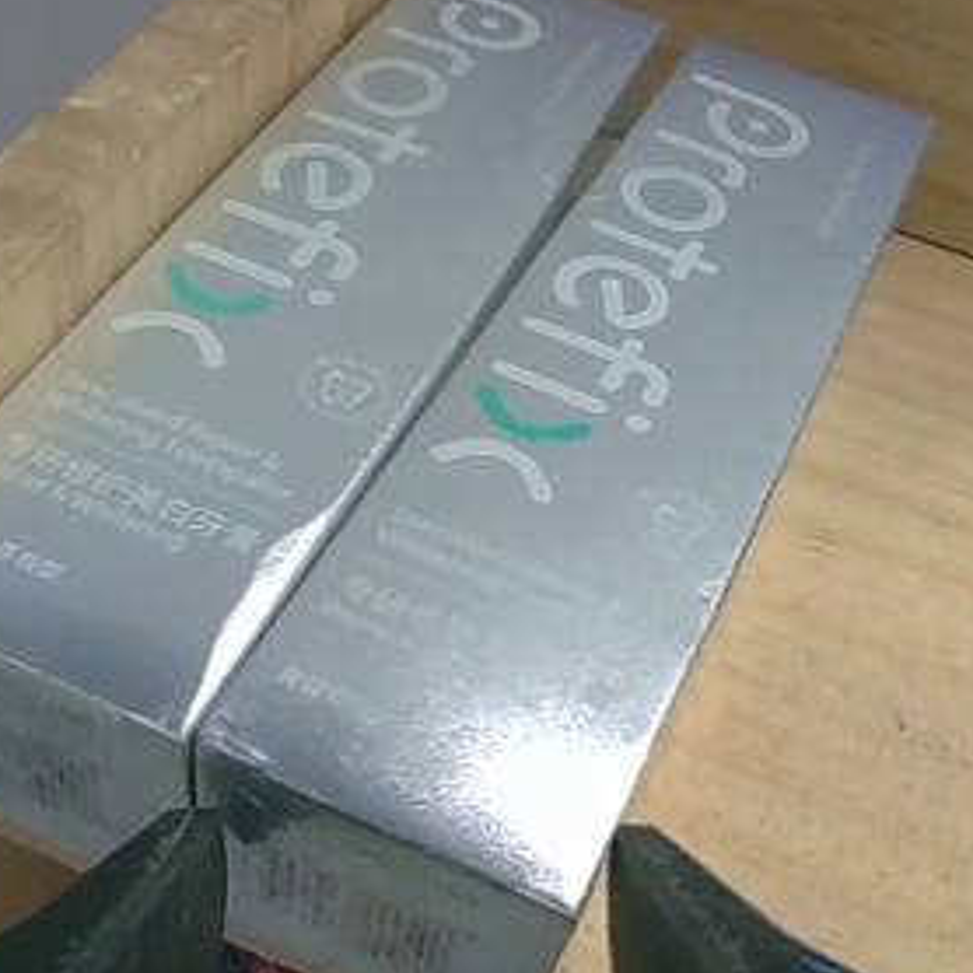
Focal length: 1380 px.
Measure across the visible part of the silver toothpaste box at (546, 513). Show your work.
Physical span: about 4.2 cm
Opposite edges: (399, 447), (721, 593)
Apparent span = sqrt((721 - 399)^2 + (593 - 447)^2) = 354 px
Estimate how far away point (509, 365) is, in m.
0.18
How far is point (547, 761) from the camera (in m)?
0.14
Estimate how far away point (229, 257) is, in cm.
18.1
